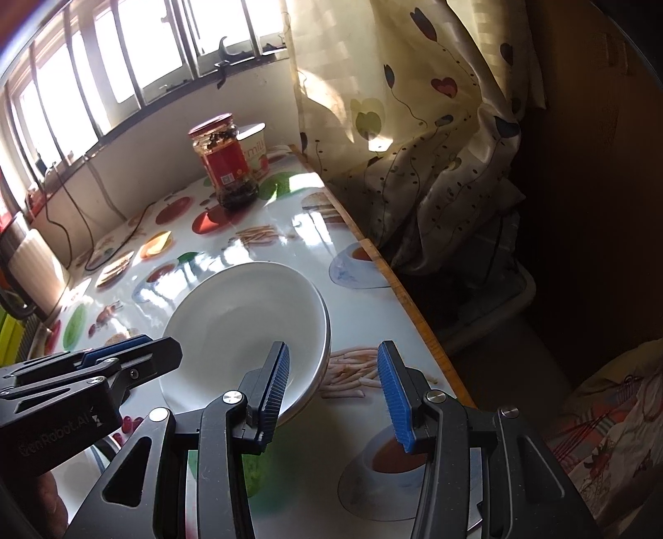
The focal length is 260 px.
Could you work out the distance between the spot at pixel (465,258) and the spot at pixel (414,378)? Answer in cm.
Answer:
about 47.1 cm
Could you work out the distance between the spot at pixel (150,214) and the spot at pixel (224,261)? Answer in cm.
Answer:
about 33.9 cm
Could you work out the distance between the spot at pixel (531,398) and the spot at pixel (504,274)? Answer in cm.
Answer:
about 39.1 cm
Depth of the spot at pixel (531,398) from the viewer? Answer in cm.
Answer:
about 51.7 cm
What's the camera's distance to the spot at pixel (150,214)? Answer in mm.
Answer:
about 435 mm
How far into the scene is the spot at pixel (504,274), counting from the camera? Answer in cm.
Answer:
about 53.6 cm
